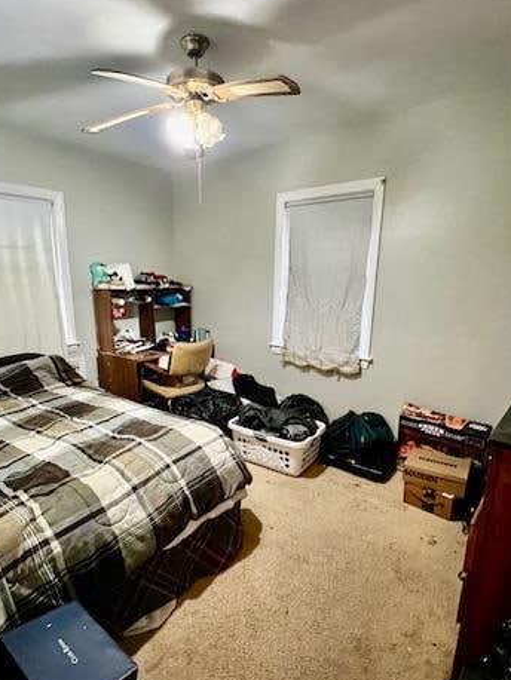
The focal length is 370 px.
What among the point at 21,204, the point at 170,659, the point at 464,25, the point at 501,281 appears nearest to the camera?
the point at 170,659

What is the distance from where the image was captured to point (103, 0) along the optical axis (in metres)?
1.57

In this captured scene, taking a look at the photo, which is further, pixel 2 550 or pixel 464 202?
pixel 464 202

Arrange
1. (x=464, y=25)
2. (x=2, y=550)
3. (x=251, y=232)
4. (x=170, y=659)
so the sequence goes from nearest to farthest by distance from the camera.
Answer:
(x=2, y=550) → (x=170, y=659) → (x=464, y=25) → (x=251, y=232)

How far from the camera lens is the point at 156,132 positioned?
288 cm

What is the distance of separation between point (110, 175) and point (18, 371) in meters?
1.92

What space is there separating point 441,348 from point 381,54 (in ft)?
5.72

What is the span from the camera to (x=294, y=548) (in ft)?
6.26

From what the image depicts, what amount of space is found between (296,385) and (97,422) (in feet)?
6.13

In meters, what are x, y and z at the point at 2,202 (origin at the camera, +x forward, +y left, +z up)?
(2.75, 1.87, 0.99)

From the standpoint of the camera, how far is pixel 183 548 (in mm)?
1557

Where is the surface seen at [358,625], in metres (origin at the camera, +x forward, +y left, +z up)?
(1.48, -0.43, -1.21)

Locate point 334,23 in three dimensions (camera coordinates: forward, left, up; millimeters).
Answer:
(1733, -336, 1352)

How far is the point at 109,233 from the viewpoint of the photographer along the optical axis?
11.2 feet

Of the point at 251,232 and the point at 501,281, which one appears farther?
the point at 251,232

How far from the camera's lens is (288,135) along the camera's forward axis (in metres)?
3.07

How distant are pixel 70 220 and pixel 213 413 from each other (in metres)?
2.01

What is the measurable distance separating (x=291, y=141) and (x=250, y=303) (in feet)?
4.46

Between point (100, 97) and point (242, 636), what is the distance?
2972 mm

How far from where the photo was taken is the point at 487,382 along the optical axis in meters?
2.48

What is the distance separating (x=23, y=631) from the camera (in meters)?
0.94

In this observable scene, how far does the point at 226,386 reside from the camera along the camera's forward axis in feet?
11.4

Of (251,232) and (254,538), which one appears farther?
(251,232)
